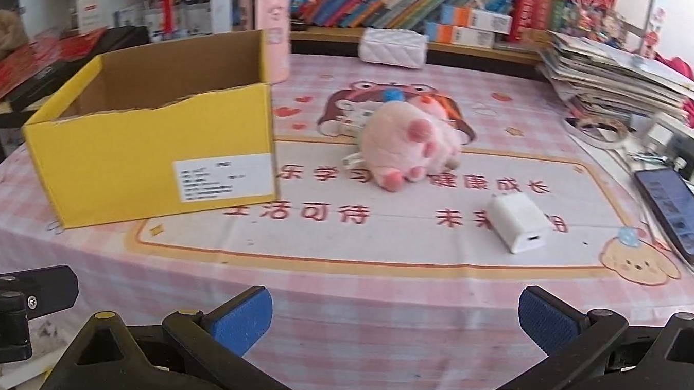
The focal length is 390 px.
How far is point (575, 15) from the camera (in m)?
0.711
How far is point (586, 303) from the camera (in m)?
0.285
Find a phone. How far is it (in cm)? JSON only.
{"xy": [680, 211], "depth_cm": 37.6}
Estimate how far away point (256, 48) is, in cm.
44.9
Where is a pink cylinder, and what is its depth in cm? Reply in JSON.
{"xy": [278, 36], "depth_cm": 55.6}
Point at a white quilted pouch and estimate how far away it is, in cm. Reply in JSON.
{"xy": [392, 47], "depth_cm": 67.2}
